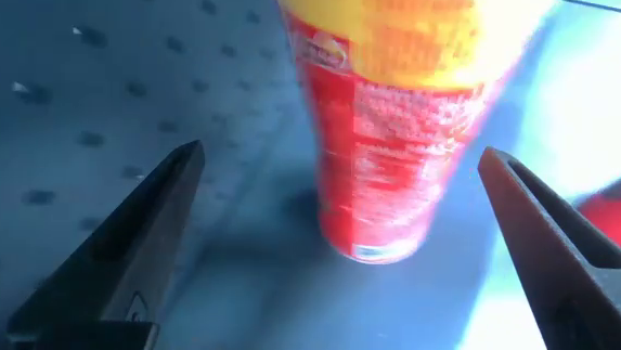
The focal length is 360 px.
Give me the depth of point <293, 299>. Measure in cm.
Estimated at 21.5 cm.

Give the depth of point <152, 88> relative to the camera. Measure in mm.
The depth is 144 mm.

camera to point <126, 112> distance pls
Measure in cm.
13.6 cm or so.

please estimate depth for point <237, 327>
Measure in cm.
Somewhere near 20.9 cm.

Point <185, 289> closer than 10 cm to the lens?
No.

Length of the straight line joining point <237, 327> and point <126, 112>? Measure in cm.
Close to 13.8 cm.

